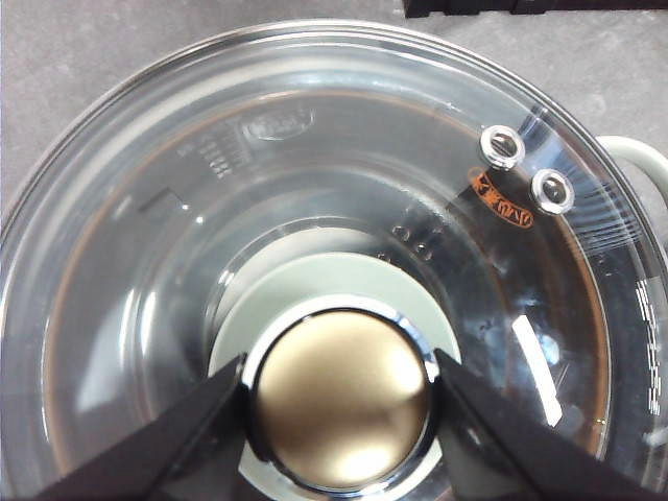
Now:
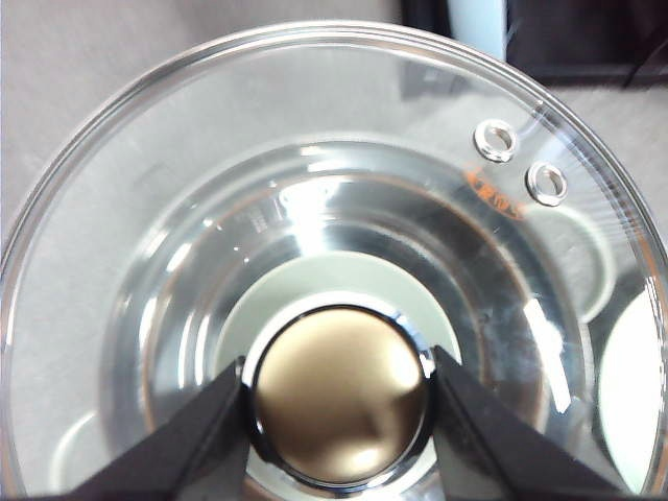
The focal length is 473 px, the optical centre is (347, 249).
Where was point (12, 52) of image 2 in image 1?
out of view
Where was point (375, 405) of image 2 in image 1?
moved
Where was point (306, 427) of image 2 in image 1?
moved
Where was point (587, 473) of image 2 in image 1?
on the gripper
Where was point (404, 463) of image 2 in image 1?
moved
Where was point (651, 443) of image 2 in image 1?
out of view
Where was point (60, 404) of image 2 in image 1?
out of view
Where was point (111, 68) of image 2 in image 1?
out of view
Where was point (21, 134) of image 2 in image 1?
out of view
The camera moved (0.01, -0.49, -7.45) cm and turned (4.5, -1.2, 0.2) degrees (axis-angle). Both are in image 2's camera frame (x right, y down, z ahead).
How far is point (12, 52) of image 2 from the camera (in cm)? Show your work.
In image 1: out of view, so can't triangulate
Depth: about 41.2 cm
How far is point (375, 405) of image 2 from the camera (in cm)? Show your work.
In image 1: it moved, so can't triangulate
Depth: about 10.8 cm
